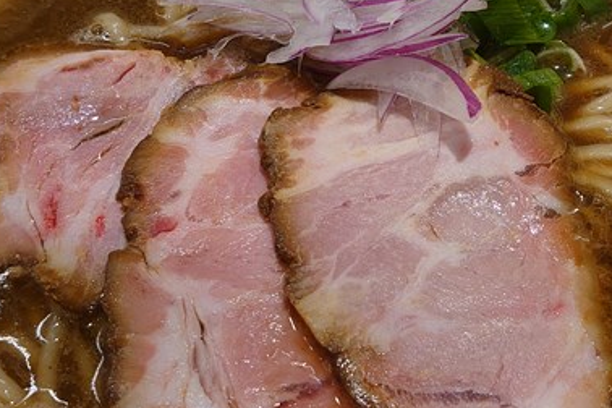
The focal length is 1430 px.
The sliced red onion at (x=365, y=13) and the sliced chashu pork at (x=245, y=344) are 6.2 cm apart.
